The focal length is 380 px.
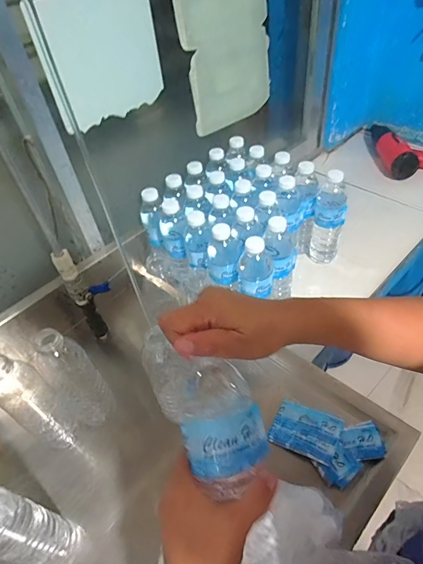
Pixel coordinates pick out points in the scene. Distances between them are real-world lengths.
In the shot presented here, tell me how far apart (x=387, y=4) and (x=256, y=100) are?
0.47 m

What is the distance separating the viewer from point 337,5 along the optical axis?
941 mm

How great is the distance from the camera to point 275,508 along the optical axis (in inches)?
16.17

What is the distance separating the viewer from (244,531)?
26.1 centimetres

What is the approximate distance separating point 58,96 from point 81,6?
12.3cm

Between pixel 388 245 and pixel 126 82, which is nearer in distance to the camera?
pixel 126 82

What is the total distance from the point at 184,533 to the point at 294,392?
0.36 metres

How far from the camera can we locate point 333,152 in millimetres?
1176

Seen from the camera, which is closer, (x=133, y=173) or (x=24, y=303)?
(x=24, y=303)

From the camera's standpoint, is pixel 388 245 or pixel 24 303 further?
pixel 388 245

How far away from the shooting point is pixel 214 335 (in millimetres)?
299

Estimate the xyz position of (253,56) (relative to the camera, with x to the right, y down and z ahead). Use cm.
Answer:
(9.2, -45.6, 83.6)

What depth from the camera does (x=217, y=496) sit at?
0.28 m

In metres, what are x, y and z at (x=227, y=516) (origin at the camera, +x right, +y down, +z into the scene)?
(0.013, 0.178, 0.264)

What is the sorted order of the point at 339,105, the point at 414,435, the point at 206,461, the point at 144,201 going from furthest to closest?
the point at 339,105 → the point at 144,201 → the point at 414,435 → the point at 206,461

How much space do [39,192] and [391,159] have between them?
0.88 m

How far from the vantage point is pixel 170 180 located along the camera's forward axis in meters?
0.78

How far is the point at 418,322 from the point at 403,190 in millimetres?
783

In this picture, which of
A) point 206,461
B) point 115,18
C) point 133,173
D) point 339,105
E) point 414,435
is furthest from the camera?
point 339,105

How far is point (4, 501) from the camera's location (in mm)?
397

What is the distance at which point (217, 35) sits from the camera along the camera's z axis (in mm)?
762

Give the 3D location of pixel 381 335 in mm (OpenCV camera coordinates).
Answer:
(163, 53, 346)

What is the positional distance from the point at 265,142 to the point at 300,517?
116.2 centimetres
